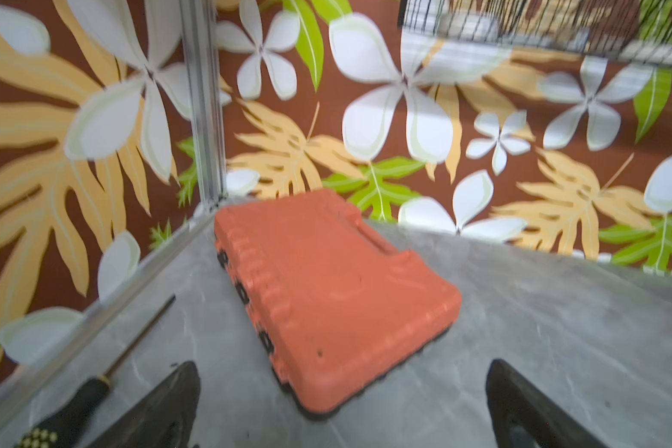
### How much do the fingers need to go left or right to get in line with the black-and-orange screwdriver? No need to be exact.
The left/right displacement of the black-and-orange screwdriver relative to the tool tip is 19 cm left.

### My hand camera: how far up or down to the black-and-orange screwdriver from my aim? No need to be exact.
In the gripper's frame, the black-and-orange screwdriver sits relative to its pointing line, up or down, at 12 cm down.

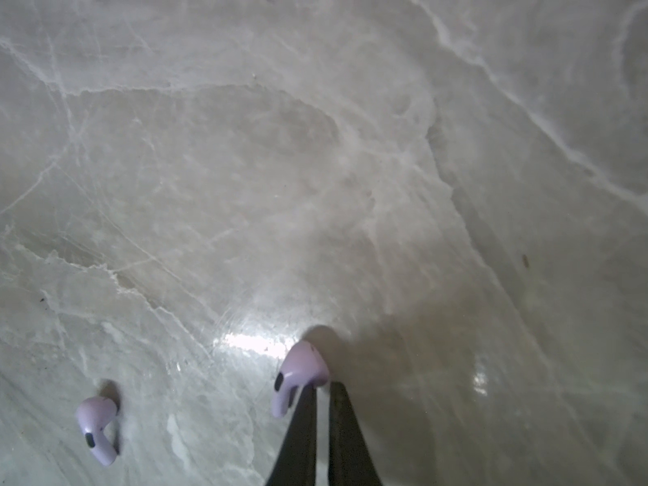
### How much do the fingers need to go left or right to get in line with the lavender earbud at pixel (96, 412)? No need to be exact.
The left/right displacement of the lavender earbud at pixel (96, 412) relative to the tool tip is 10 cm left.

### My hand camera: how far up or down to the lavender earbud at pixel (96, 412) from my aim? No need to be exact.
In the gripper's frame, the lavender earbud at pixel (96, 412) sits relative to its pointing line, up or down, at 3 cm down.

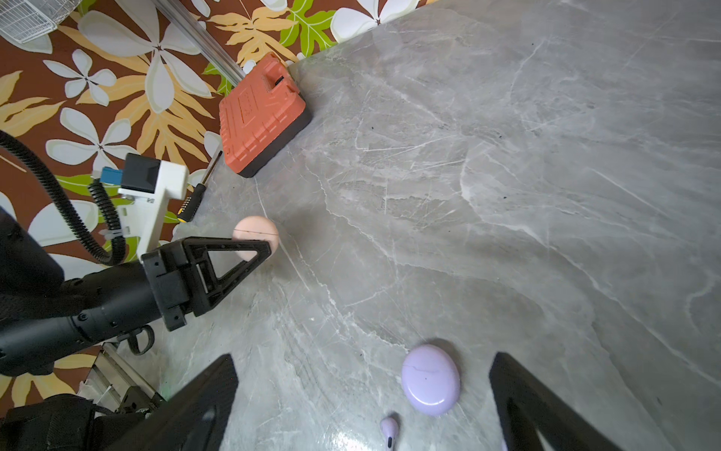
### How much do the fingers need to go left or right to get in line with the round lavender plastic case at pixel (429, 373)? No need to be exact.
The left/right displacement of the round lavender plastic case relative to the tool tip is 6 cm right.

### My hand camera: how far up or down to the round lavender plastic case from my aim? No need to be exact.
In the gripper's frame, the round lavender plastic case sits relative to its pointing line, up or down, at 11 cm down.

